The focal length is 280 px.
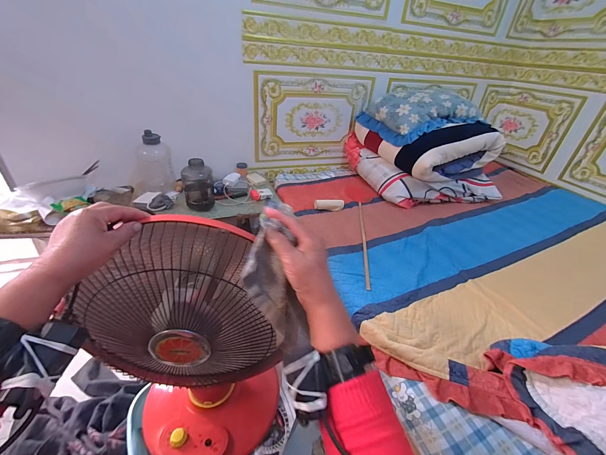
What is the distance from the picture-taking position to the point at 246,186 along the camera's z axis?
1.375 meters

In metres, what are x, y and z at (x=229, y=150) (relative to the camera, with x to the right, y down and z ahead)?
(-0.414, -0.434, 1.548)

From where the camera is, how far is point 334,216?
1.198 m

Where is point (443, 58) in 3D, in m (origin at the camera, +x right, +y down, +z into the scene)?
(0.822, -0.986, 1.615)

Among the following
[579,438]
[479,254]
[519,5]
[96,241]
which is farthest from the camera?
[519,5]

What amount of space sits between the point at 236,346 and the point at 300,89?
1263 millimetres

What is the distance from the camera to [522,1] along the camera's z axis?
62.67 inches

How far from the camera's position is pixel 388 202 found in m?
1.373

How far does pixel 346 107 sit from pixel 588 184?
1468 millimetres

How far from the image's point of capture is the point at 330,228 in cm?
111.2

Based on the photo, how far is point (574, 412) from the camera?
1.727 ft

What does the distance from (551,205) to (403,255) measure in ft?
3.625

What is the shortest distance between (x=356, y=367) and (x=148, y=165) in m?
1.225

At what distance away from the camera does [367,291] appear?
831mm

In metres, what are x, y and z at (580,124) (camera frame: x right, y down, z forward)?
(1.617, -0.600, 1.606)

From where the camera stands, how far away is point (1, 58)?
1.073 metres

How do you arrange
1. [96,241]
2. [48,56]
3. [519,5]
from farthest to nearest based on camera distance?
[519,5]
[48,56]
[96,241]

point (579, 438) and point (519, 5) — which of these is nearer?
point (579, 438)

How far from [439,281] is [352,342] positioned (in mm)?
687

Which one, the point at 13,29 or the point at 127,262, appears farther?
the point at 13,29

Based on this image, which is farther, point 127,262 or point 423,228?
point 423,228

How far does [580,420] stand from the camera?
1.672 feet

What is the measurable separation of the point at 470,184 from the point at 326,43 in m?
1.011
